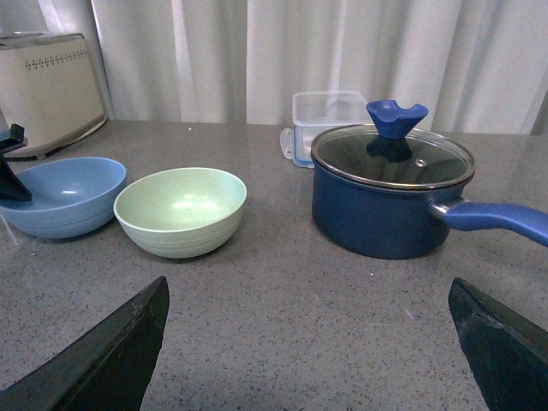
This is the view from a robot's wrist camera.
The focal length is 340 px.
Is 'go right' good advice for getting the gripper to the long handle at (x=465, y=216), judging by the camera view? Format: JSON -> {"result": "yes"}
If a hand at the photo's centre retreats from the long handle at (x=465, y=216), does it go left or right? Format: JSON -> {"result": "left"}
